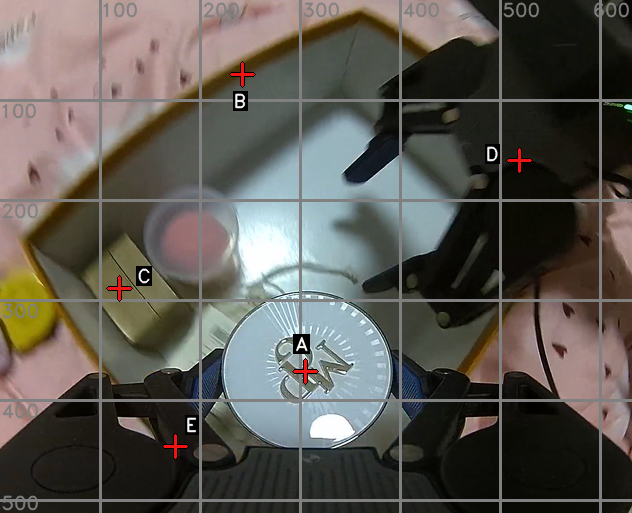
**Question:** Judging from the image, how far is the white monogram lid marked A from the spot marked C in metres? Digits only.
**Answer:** 0.127

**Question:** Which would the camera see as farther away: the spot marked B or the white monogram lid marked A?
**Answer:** spot marked B

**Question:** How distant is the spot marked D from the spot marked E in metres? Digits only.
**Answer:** 0.148

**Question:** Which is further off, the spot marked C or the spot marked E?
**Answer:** spot marked C

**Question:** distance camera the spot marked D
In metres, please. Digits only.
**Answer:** 0.112

